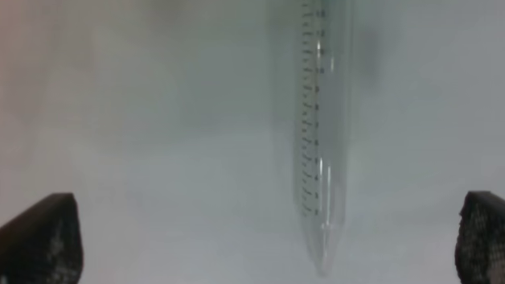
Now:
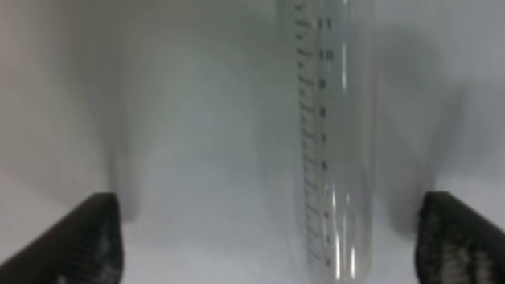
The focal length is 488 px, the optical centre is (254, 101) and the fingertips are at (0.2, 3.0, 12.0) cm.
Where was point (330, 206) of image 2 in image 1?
[318, 171]
